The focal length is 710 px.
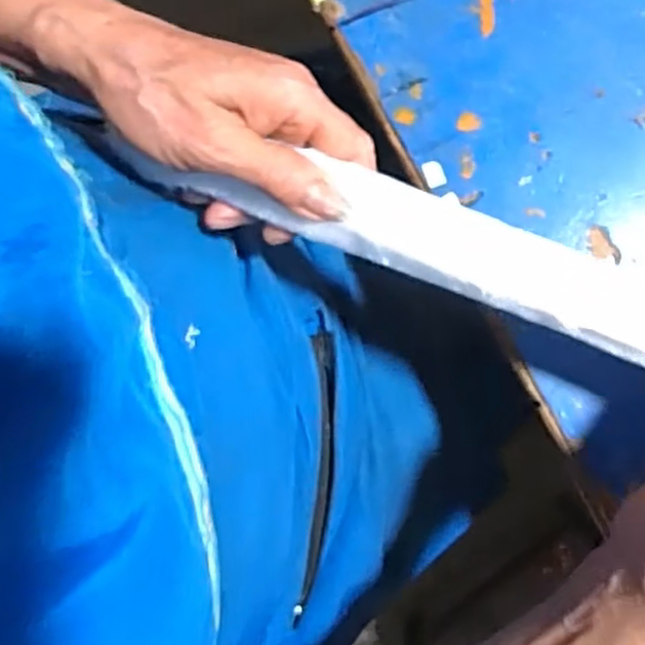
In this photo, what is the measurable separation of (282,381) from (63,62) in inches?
6.34

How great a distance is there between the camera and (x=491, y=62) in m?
0.339

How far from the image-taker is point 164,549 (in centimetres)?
22.8

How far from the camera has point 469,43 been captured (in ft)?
1.118

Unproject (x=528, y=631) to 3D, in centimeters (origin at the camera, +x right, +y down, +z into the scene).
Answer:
(7.9, 11.2, 27.6)

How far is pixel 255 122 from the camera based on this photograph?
0.895ft

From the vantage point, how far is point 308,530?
1.251 feet

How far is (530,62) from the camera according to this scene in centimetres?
33.7

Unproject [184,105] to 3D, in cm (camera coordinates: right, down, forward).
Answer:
(-4.8, -8.0, 26.0)

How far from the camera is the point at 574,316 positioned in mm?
257

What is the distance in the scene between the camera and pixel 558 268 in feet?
0.857

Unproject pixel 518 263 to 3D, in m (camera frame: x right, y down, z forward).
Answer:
(0.076, -0.023, 0.264)

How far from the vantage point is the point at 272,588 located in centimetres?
34.9

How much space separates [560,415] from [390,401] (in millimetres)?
121

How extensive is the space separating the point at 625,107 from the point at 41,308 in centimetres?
27.9
